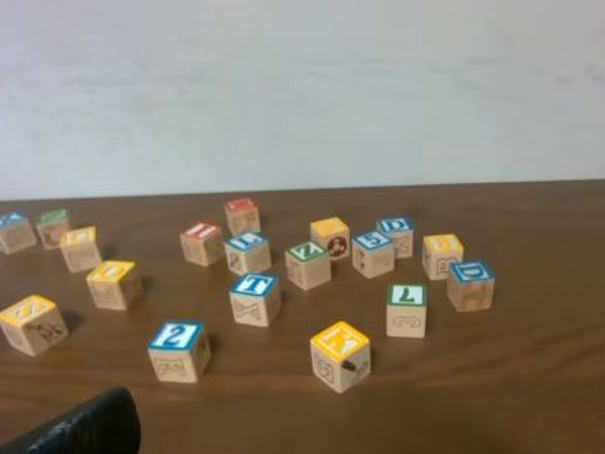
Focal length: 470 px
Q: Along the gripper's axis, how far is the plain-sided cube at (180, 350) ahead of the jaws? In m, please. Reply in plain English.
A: The plain-sided cube at (180, 350) lies ahead of the gripper tips, along the gripper axis, by 0.185 m.
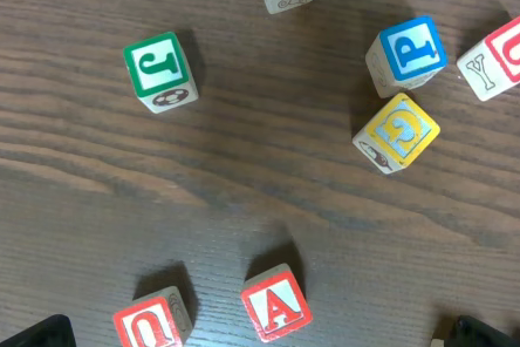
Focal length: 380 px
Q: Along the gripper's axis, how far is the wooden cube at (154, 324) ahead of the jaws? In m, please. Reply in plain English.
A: The wooden cube at (154, 324) lies ahead of the gripper tips, along the gripper axis, by 0.080 m.
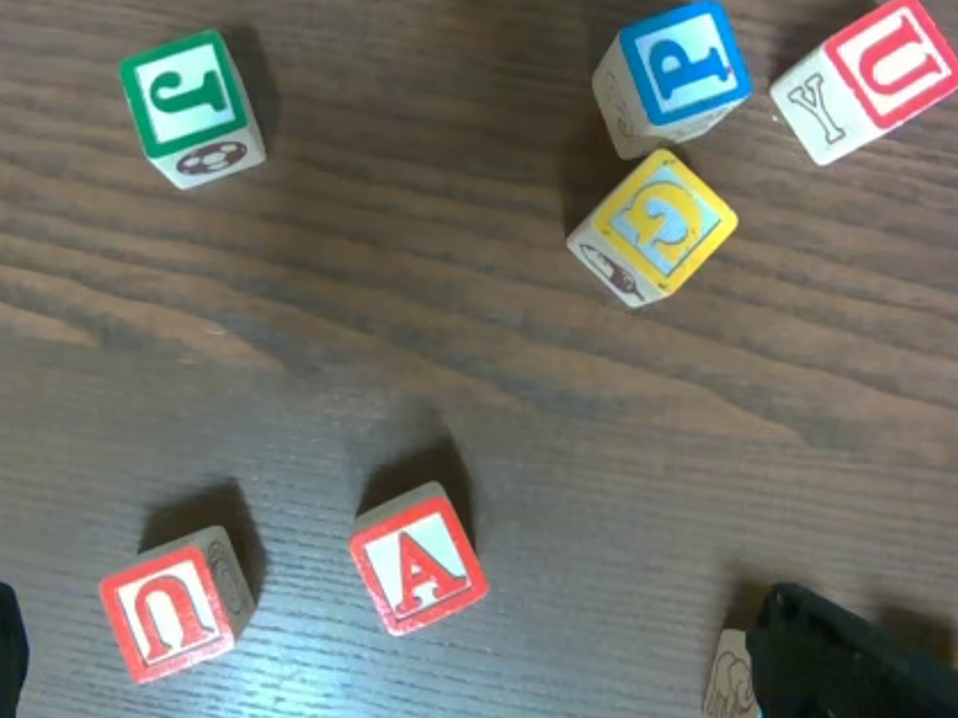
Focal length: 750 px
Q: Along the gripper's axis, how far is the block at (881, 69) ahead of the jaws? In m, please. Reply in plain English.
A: The block at (881, 69) lies ahead of the gripper tips, along the gripper axis, by 0.146 m.
